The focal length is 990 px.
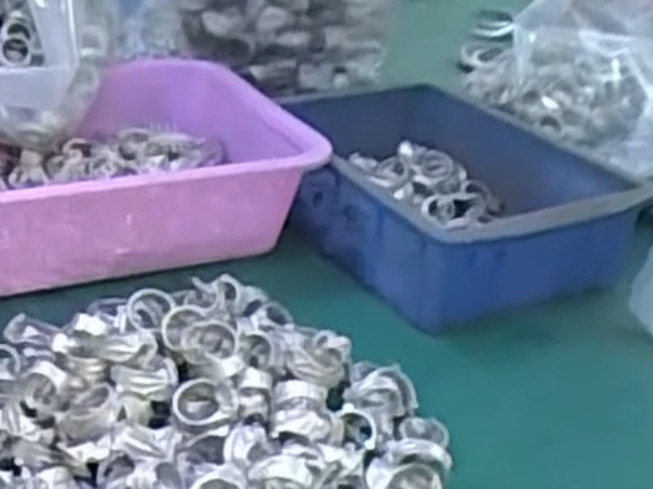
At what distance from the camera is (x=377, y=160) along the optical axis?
2.582 ft

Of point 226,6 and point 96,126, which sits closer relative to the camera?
point 96,126

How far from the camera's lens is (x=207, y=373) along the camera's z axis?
0.456m

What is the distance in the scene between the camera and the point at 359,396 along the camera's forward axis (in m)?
0.496

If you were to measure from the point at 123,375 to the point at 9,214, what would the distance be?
20.5 centimetres

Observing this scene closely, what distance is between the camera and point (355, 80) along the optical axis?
2.687ft

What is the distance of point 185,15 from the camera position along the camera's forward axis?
797mm

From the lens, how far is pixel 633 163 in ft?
2.326

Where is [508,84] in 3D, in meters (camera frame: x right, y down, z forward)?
(0.139, -0.121, 0.776)

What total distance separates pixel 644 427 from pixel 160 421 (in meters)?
0.270

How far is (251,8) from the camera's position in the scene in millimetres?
792

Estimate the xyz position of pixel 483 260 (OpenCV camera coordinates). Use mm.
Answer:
(91, 10, 582)

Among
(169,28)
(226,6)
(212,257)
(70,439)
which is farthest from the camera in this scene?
(169,28)

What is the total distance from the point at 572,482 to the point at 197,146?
1.126 feet

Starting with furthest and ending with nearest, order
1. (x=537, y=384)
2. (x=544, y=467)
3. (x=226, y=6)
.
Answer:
(x=226, y=6)
(x=537, y=384)
(x=544, y=467)

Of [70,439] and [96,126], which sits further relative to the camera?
[96,126]

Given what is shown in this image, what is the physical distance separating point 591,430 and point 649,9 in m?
0.416

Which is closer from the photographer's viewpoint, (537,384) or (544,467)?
(544,467)

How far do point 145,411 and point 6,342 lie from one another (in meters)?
0.105

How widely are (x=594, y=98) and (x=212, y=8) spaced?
305 millimetres

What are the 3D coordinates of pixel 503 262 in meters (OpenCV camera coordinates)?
(0.104, 0.011, 0.594)

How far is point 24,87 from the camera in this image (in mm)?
608

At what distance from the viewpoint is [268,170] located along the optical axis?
0.602 meters
